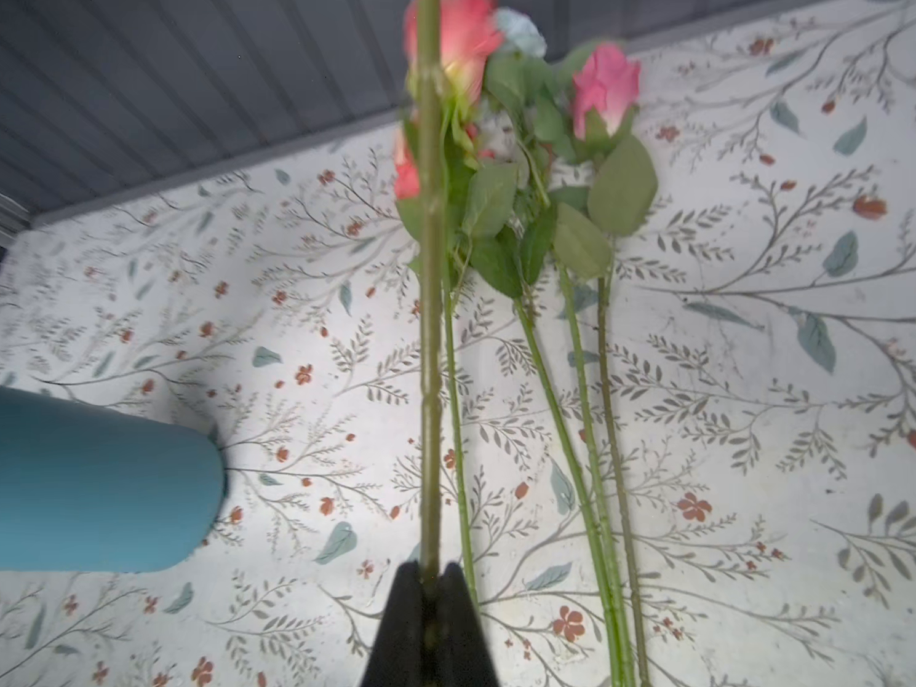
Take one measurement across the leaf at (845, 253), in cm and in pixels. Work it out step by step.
Actual size ≈ 2.8 cm
Endpoints: (831, 276), (857, 237)
Size in the image = √((857 - 831)² + (276 - 237)²) = 47 px
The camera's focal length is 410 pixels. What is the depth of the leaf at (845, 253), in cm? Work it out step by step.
Distance = focal length · actual size / size in the image = 410 · 2.8 / 47 = 24.4 cm
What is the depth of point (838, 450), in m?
0.21
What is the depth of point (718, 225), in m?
0.27
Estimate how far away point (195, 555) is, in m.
0.31
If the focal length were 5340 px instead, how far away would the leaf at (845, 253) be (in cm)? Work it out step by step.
Distance = focal length · actual size / size in the image = 5340 · 2.8 / 47 = 318.1 cm
